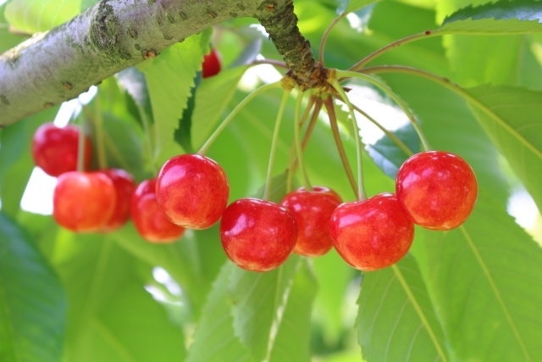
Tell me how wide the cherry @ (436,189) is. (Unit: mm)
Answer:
22 mm.
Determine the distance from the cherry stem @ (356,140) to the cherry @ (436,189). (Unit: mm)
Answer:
31 mm.
